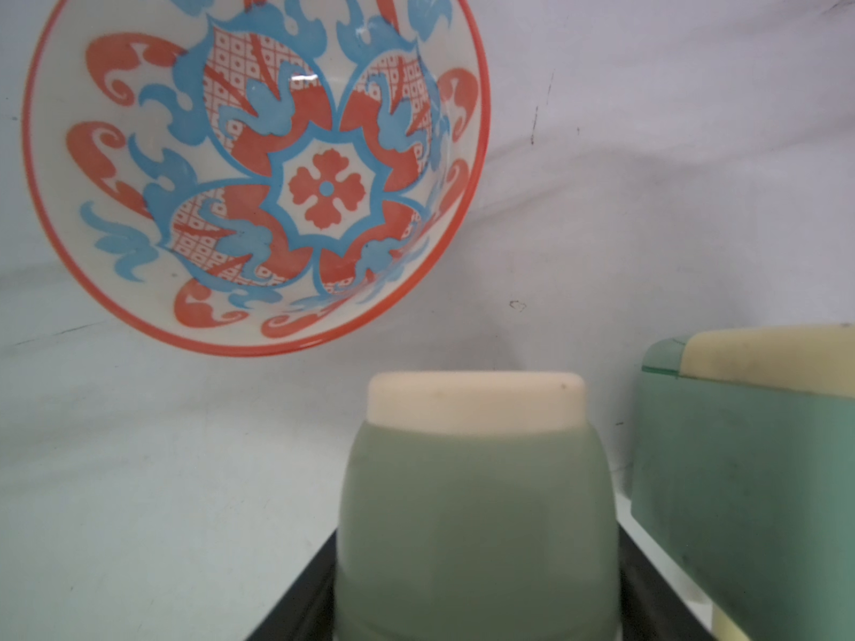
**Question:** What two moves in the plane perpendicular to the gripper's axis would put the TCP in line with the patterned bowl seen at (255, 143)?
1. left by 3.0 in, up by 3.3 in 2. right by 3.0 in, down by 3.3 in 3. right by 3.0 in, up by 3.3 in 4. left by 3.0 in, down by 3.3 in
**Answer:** 1

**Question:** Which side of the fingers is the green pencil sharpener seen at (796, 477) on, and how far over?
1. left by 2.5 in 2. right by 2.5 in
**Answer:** 2

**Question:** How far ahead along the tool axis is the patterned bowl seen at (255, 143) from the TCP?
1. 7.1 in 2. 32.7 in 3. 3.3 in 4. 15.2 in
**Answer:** 3

